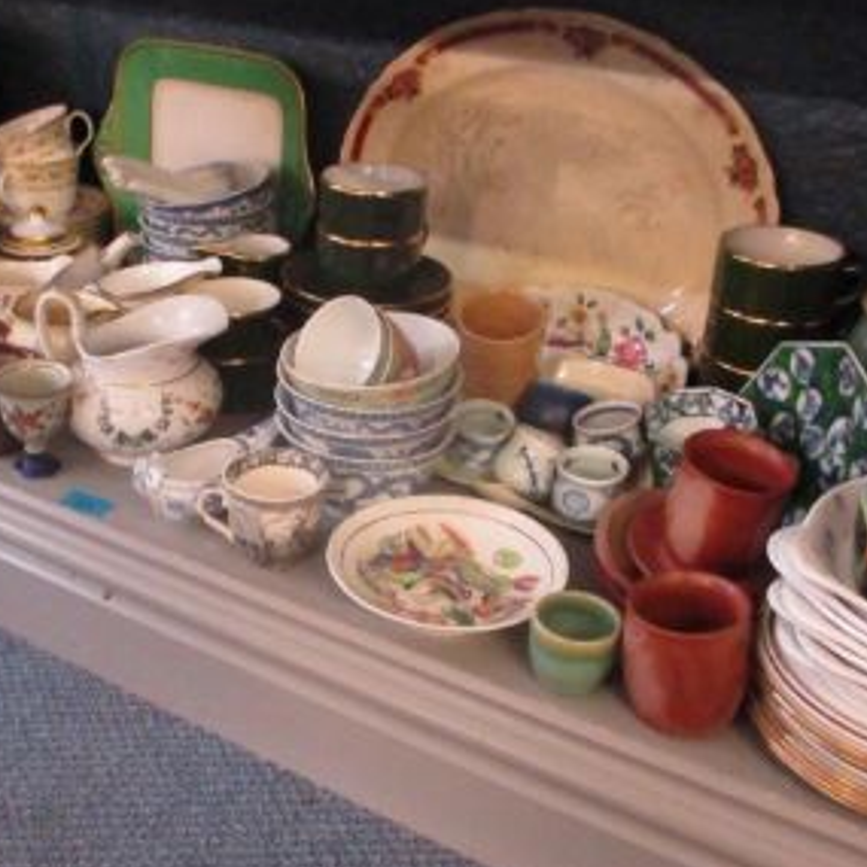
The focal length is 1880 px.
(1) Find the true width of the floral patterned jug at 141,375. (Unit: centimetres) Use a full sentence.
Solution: The true width of the floral patterned jug at 141,375 is 13.4 centimetres.
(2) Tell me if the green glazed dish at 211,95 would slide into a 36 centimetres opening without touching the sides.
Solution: yes
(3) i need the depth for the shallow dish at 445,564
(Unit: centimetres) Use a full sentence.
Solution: The shallow dish at 445,564 appears at a camera distance of 138.9 centimetres.
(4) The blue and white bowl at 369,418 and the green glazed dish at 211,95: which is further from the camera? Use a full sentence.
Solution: Of the blue and white bowl at 369,418 and the green glazed dish at 211,95, the more distant from the viewpoint is the green glazed dish.
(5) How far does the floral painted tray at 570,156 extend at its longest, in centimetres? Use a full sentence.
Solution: The physical length of the floral painted tray at 570,156 comes to roughly 34.1 centimetres.
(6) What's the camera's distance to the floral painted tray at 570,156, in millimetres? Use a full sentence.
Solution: The range from the camera to the floral painted tray at 570,156 is 1498 millimetres.
